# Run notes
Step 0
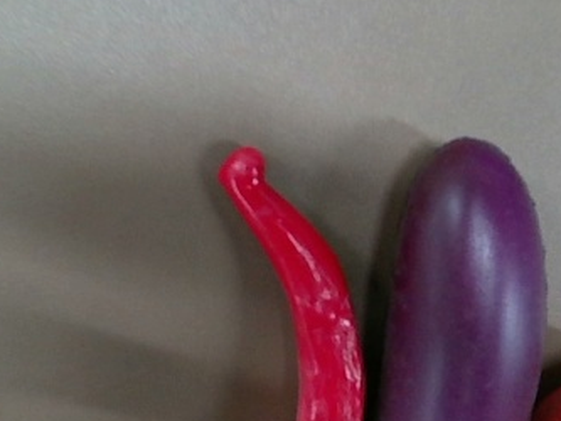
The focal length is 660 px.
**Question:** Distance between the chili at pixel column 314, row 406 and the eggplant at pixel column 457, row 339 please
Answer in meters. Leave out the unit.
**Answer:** 0.044

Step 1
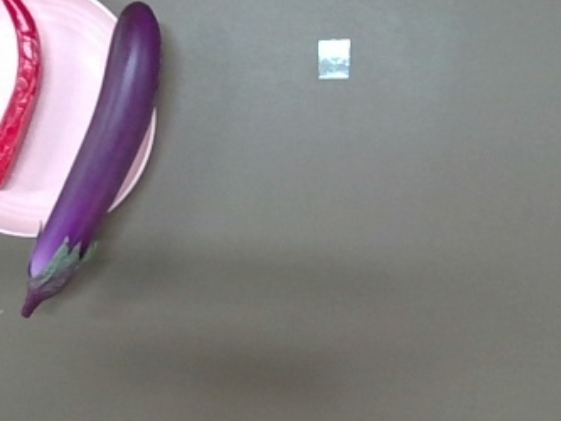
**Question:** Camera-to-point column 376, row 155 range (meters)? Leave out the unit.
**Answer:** 0.546

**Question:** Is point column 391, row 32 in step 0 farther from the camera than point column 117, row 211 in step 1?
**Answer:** No

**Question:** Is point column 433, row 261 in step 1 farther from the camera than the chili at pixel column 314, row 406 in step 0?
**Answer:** Yes

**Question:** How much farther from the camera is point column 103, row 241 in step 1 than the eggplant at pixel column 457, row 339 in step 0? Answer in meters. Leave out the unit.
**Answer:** 0.385

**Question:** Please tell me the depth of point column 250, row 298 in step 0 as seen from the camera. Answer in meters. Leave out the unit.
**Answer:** 0.188

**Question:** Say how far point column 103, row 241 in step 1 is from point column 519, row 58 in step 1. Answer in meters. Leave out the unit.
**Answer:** 0.371

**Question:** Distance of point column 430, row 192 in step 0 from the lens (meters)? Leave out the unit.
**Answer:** 0.164

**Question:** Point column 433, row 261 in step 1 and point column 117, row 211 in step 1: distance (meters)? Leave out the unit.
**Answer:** 0.270

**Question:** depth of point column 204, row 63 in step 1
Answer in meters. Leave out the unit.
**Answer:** 0.533

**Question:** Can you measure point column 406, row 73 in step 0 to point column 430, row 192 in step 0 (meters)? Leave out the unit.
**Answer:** 0.037

